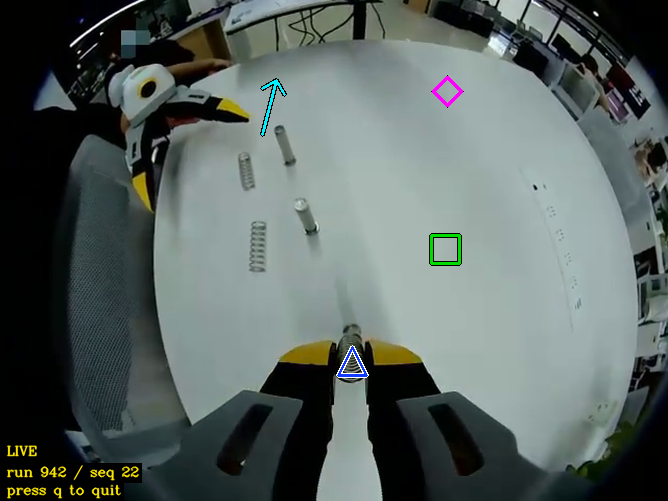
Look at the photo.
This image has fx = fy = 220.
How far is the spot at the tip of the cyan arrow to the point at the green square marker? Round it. 40cm.
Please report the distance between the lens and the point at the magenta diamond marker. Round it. 31cm.
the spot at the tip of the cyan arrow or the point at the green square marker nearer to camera The point at the green square marker.
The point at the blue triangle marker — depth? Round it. 10cm.
